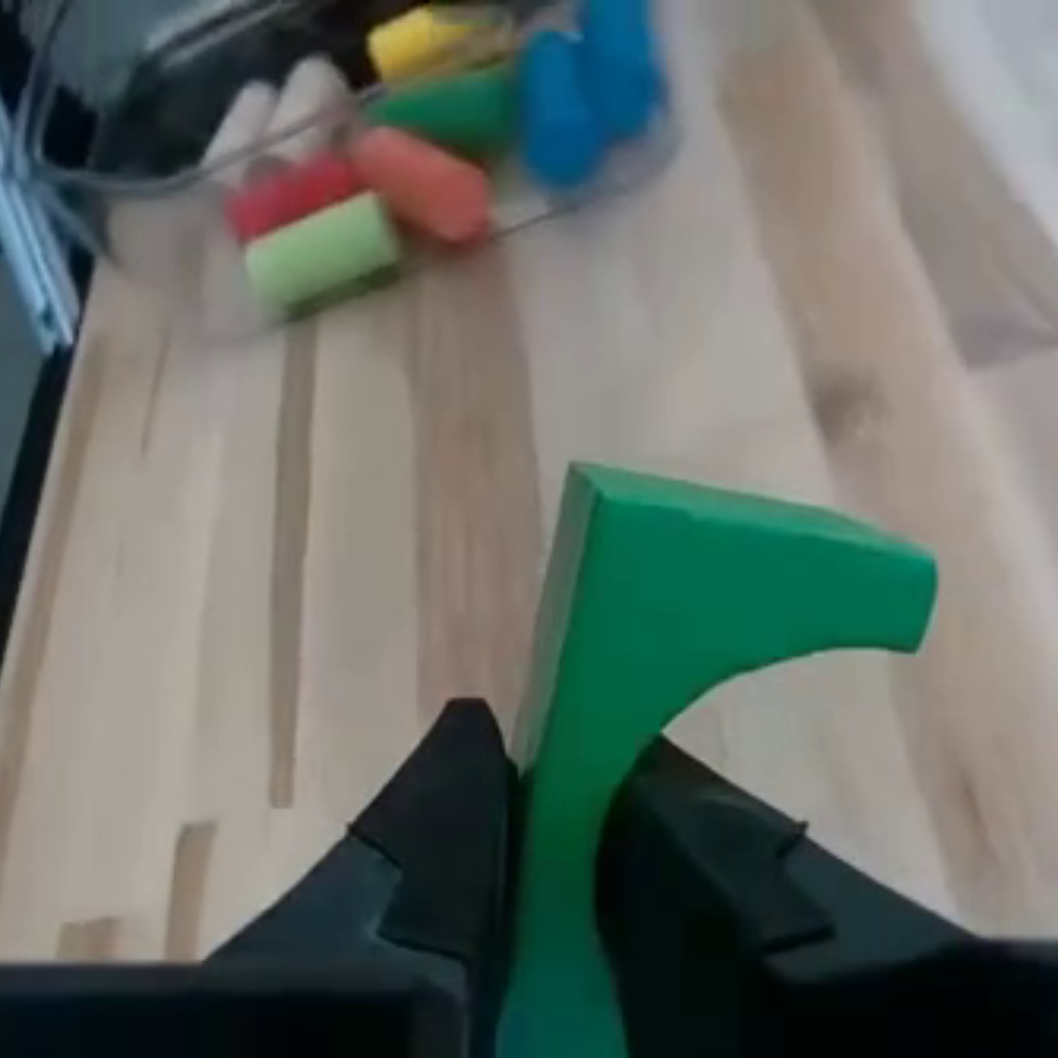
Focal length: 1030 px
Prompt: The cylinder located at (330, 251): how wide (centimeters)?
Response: 3.2 centimeters

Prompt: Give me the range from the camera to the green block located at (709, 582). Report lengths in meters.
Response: 0.084 meters

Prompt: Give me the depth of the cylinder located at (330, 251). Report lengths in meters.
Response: 0.415 meters

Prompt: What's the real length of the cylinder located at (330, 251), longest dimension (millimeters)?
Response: 64 millimeters

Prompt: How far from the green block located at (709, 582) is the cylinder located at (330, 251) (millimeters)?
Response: 364 millimeters

